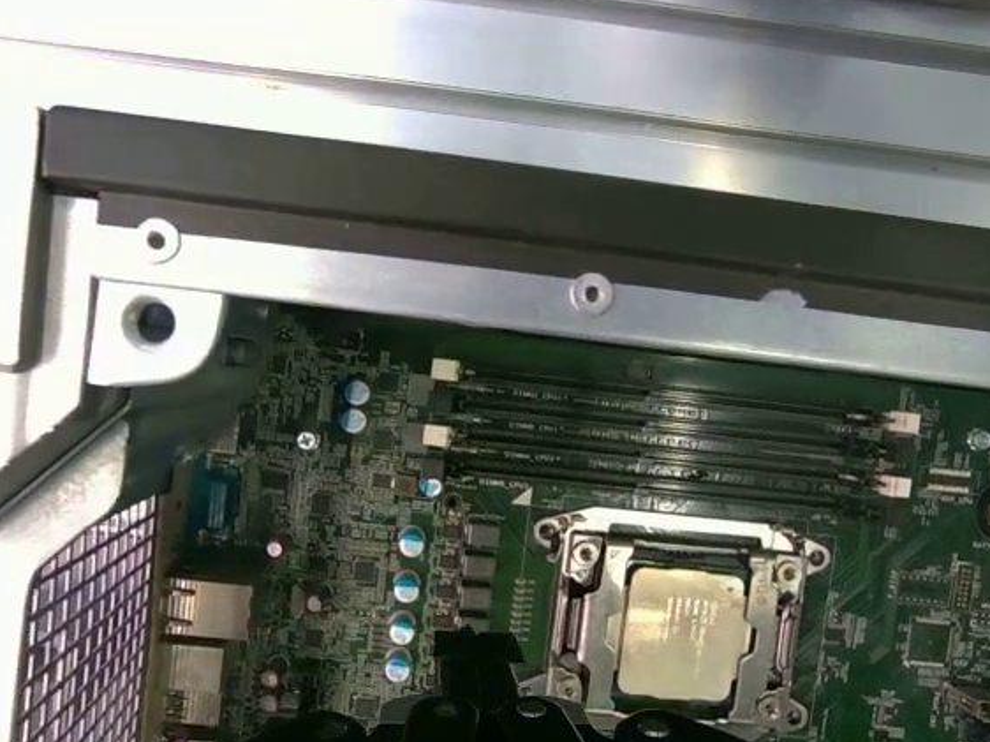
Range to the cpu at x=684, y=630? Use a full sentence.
In camera coordinates, the cpu at x=684, y=630 has a depth of 23.2 centimeters.
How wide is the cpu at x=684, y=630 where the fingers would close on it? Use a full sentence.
Edge to edge, the cpu at x=684, y=630 spans 4.4 centimeters.
